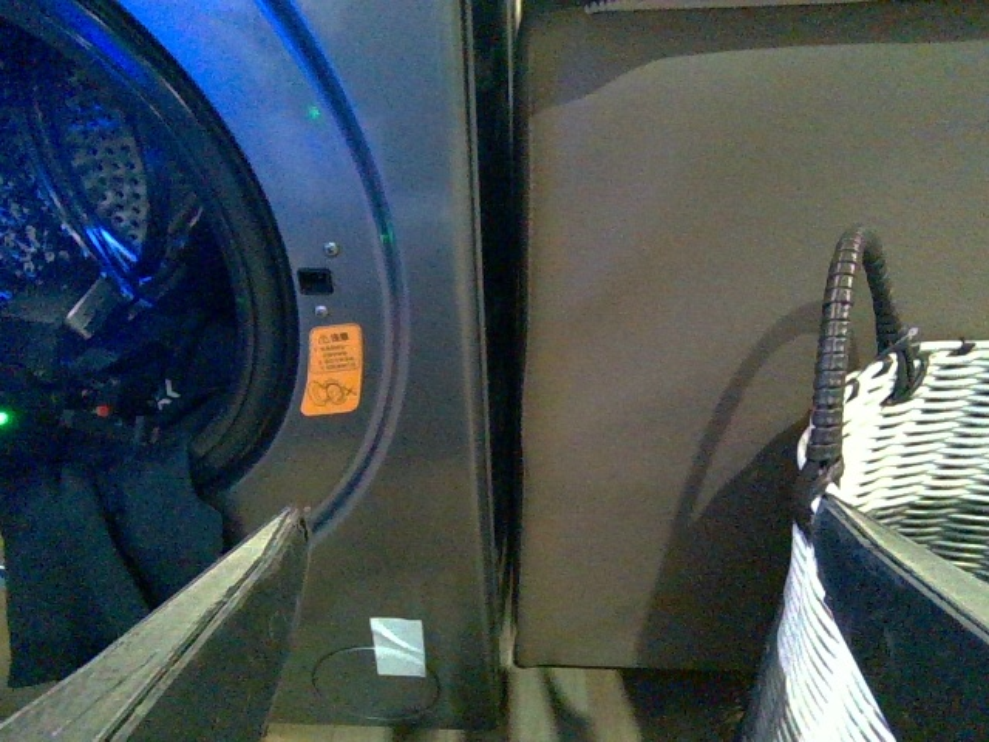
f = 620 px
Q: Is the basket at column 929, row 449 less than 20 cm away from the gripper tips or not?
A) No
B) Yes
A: A
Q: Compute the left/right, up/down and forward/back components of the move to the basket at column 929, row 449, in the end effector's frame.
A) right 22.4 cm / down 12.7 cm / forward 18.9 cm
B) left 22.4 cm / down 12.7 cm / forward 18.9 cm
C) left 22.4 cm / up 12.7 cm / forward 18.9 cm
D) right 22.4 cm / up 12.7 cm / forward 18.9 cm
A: A
